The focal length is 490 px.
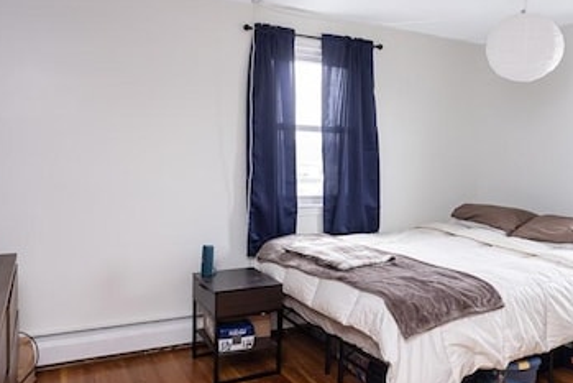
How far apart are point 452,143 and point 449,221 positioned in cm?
75

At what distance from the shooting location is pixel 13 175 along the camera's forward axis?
3.07 meters

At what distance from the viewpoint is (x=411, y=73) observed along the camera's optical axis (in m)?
4.35

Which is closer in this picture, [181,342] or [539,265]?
[539,265]

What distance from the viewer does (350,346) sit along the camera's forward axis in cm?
285

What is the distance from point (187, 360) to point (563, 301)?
2333 mm

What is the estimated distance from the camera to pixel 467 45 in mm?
4644

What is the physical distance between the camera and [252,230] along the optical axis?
366 centimetres

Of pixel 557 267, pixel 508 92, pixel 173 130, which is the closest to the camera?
pixel 557 267

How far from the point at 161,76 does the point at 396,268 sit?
6.63ft

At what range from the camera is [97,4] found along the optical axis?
10.4ft

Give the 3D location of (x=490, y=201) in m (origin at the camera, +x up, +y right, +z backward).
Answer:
(-0.09, 1.99, -4.65)

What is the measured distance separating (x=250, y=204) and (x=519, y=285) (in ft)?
6.22

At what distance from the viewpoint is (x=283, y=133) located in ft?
12.1

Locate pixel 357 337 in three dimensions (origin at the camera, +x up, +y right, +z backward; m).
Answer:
(-0.76, 0.38, -2.61)

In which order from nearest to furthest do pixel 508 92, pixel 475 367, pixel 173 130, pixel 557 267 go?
1. pixel 475 367
2. pixel 557 267
3. pixel 173 130
4. pixel 508 92

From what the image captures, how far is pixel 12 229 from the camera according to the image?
122 inches

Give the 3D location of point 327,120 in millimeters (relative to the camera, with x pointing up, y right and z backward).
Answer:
(581, 342, -3922)

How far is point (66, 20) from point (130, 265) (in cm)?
163

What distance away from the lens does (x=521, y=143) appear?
4293 millimetres

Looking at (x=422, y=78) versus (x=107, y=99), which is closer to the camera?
(x=107, y=99)

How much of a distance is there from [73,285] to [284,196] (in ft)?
5.04
